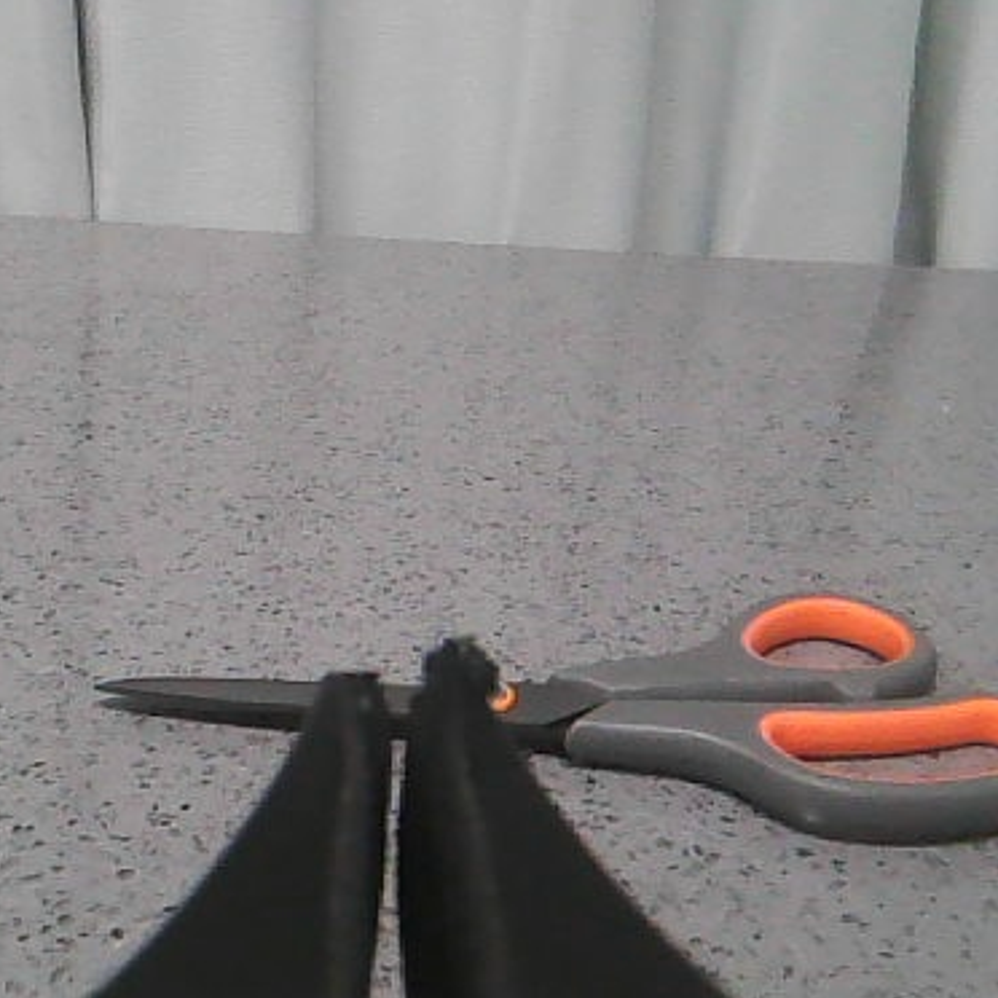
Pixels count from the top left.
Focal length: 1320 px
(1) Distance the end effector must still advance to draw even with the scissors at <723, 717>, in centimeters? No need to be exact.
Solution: 14 centimeters along the approach axis.
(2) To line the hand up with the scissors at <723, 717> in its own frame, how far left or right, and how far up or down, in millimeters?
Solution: Go 69 millimeters right and 88 millimeters down.
